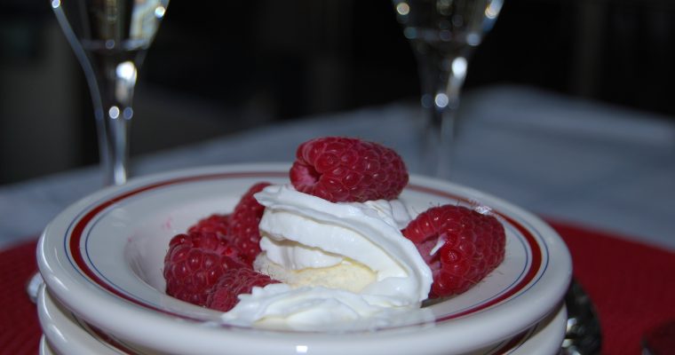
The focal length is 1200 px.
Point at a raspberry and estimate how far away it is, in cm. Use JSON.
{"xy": [348, 169], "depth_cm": 28.9}
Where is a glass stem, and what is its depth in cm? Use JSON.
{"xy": [440, 107], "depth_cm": 45.4}
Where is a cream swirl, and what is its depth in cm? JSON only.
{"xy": [335, 258], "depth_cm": 29.0}
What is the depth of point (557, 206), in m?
0.47
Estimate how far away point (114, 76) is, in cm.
38.4
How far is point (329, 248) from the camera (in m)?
0.28
